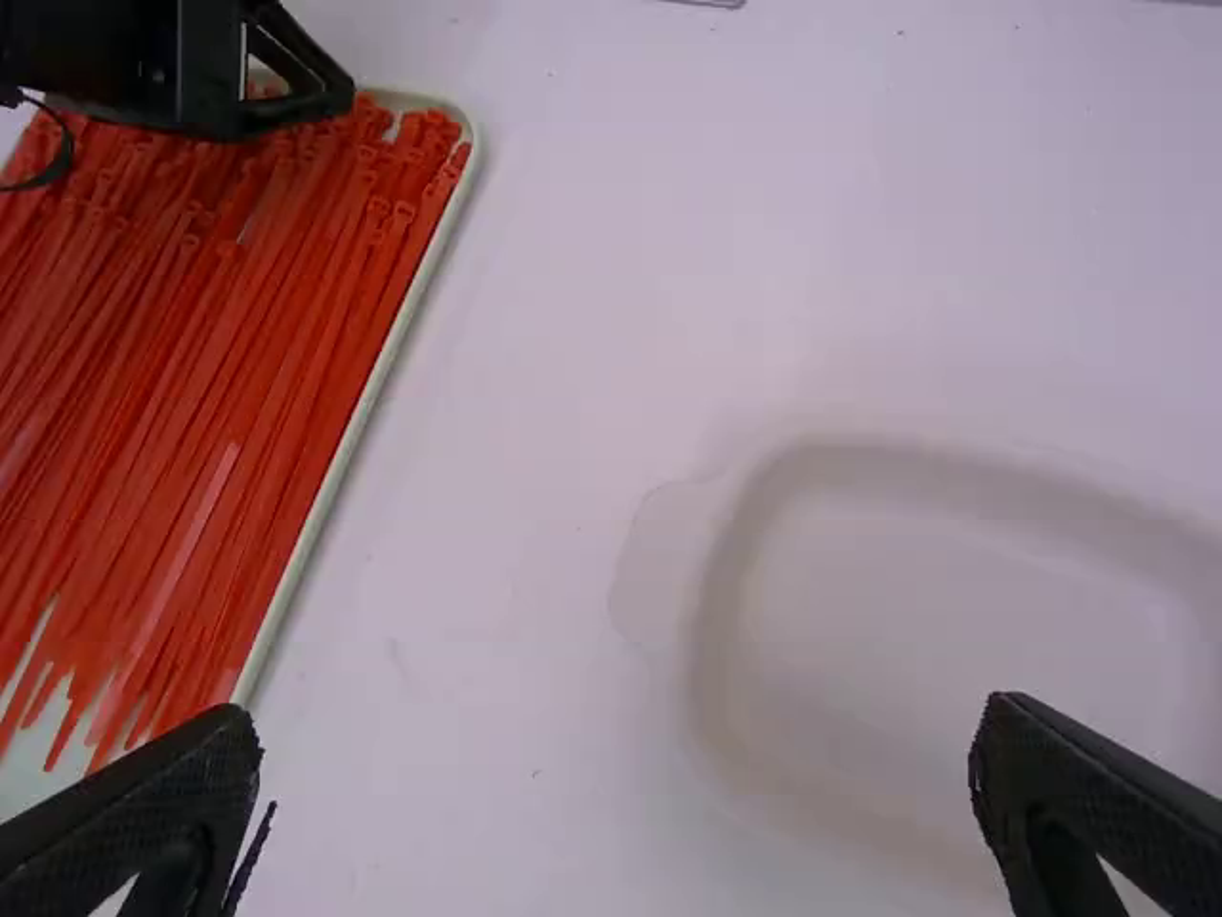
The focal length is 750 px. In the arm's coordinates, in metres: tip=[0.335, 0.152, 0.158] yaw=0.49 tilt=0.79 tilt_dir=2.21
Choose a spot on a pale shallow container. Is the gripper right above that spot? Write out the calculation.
Pale shallow container: at (31, 744)
Going straight down, the gripper lands at: (697, 730)
Error right in the image ≈ -0.281 m
Error up in the image ≈ -0.006 m
Image right, in the arm's axes = (cos(yaw), sin(yaw)) = (cos(0.49), sin(0.49)) = (0.882, 0.471)
Image up, in the arm's axes = (-sin(yaw), cos(yaw)) = (-0.471, 0.882)
Move = error right * image right + error up * image up = -0.281 * (0.882, 0.471) + (-0.006) * (-0.471, 0.882) = (-0.245, -0.138) m
Goal = tip + move = (0.335, 0.152) + (-0.245, -0.138) = (0.090, 0.014) m
Distance to move = sqrt((-0.245)^2 + (-0.138)^2) = 0.281 m
Lined up (within 0.02 m)? 0.281 >= 0.02, so no
